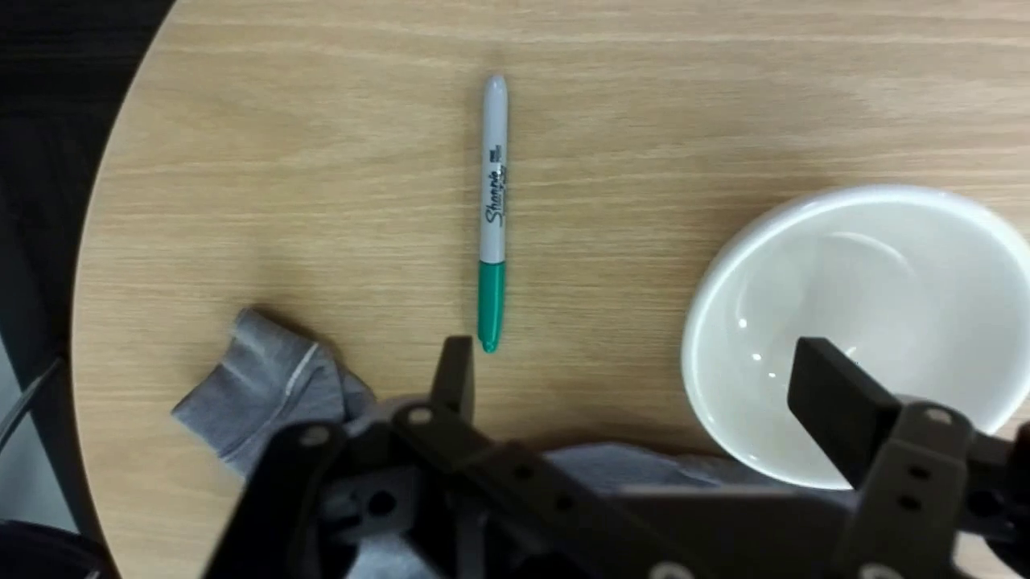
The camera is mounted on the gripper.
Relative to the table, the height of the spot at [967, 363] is 36 millimetres.
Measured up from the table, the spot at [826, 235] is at 0 millimetres.
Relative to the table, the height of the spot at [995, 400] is 52 millimetres.
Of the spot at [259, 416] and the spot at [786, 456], the spot at [786, 456] is higher.
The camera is 279 millimetres above the table.
